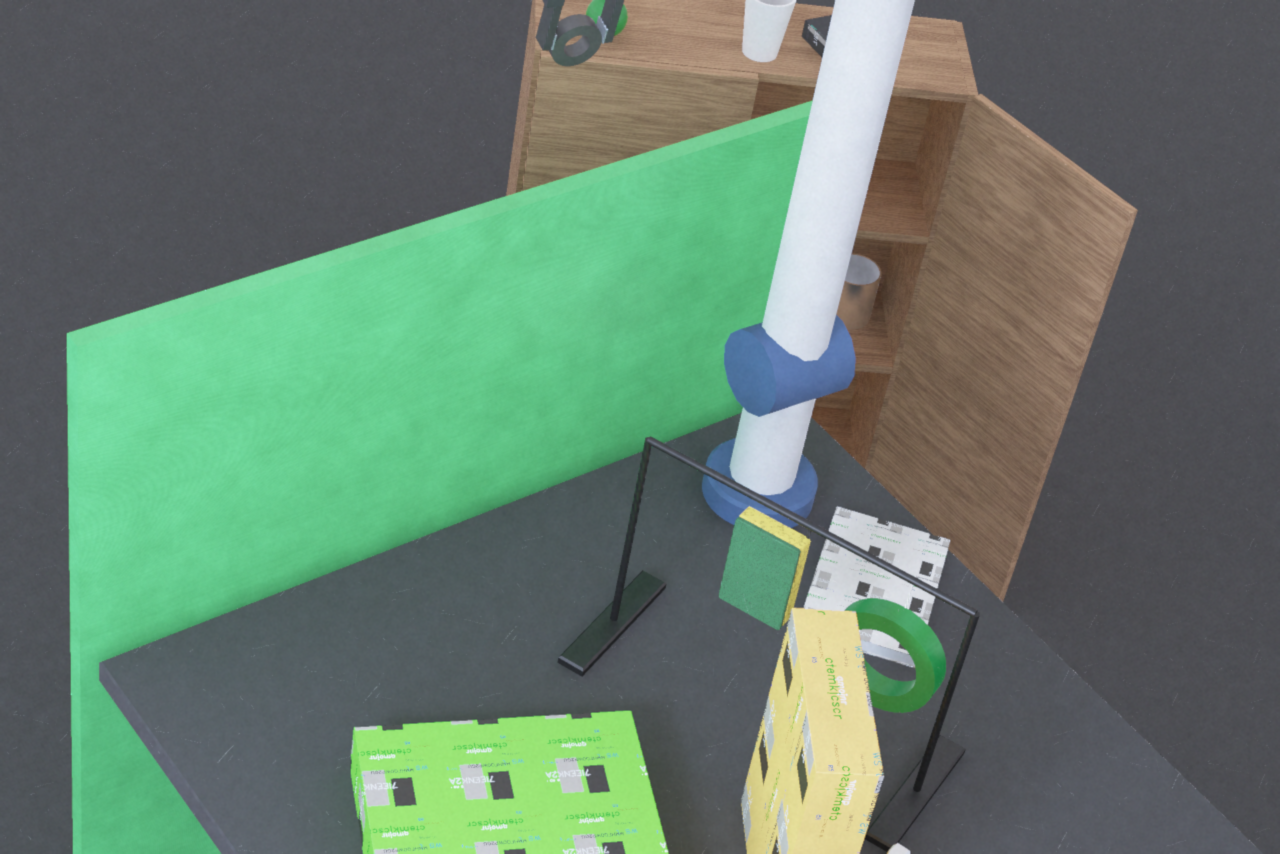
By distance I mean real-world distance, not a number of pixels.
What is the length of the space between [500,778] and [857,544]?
1.808ft

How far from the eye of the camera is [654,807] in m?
2.309

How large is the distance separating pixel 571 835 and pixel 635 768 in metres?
0.105

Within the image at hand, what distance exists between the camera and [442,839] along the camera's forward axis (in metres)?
2.247

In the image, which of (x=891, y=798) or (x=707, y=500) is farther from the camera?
(x=707, y=500)

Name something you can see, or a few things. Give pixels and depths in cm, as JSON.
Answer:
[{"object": "book", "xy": [868, 580], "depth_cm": 263.4}, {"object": "sponge", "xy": [763, 568], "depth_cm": 235.6}]

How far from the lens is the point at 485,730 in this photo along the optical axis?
2.349m

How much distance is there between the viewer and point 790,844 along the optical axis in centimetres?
216.9

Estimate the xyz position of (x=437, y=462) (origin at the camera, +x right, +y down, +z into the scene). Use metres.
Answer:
(-0.210, 0.037, 2.584)

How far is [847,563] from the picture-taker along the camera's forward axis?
264.9cm

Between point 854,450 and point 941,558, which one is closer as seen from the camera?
point 941,558

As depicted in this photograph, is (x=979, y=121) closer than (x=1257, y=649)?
Yes

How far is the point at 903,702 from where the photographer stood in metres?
2.346

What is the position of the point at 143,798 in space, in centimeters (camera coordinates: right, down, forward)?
(-52.6, 39.3, 264.0)

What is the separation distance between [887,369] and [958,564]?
1047 mm

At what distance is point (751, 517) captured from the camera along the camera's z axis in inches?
92.35

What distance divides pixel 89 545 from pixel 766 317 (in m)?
0.718

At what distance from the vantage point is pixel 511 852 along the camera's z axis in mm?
2247
